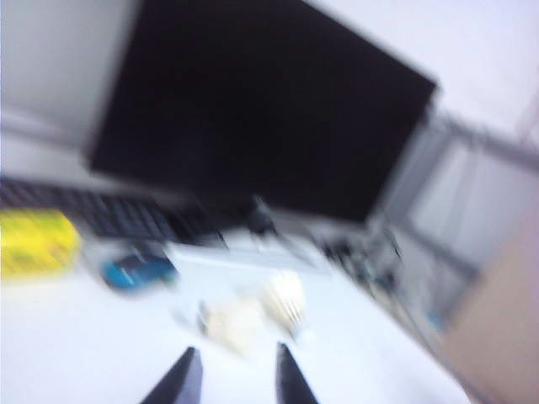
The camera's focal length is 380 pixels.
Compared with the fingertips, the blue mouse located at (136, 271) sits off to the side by 0.15 m to the left.
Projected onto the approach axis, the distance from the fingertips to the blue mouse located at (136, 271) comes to 0.27 m.
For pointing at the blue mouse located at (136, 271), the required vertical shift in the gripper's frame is down.
